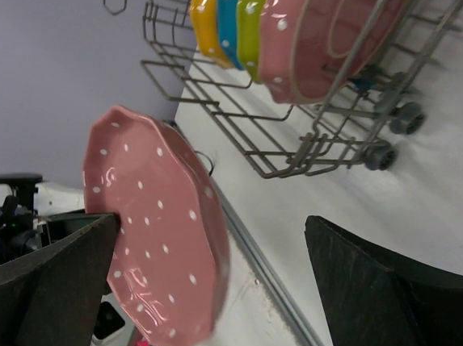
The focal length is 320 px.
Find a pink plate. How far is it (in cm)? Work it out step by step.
Position in the image: (143, 175)
Endpoints: (121, 106), (195, 343)
Size in pixels = √((195 - 121)² + (343 - 106)²) = 248 px
True size ≈ 18.1 cm
Distance = focal length × true size / size in pixels = 320 × 18.1 / 248 = 23.4 cm
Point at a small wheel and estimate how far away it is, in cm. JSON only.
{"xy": [409, 118], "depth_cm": 31.3}
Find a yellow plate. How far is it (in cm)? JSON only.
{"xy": [203, 7], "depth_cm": 31.7}
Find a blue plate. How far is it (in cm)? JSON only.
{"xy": [228, 11], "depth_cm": 29.4}
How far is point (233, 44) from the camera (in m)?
0.315
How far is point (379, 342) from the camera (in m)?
0.083
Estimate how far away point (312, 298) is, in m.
0.447
